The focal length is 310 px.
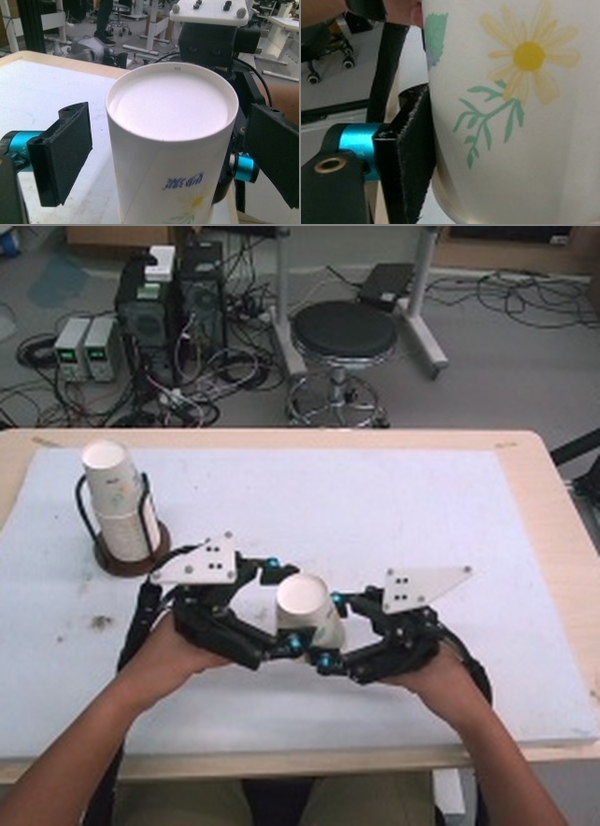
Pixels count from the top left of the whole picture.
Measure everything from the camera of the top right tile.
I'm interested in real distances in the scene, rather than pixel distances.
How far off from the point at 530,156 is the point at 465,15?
4.0cm

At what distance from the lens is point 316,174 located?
0.232ft

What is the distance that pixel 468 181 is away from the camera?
89 millimetres

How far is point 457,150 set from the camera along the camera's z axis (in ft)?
0.295

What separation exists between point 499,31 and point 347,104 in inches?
69.62

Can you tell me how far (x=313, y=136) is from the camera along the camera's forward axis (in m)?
1.627

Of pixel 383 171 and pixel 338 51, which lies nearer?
pixel 383 171

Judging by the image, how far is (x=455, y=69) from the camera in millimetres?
82

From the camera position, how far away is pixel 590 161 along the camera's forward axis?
0.080 metres

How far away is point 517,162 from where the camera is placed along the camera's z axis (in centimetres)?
8.1

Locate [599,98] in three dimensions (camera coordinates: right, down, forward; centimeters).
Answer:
(3.9, -0.4, 7.6)

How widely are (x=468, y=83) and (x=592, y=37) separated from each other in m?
0.033

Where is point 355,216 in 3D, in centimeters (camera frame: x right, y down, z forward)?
(-1.7, 1.9, 5.9)

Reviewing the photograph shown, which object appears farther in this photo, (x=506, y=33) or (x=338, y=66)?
(x=338, y=66)

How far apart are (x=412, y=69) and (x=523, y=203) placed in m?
0.332

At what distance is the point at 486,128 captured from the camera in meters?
0.082

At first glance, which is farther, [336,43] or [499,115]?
[336,43]

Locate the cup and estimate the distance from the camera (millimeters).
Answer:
(527, 107), 76 millimeters
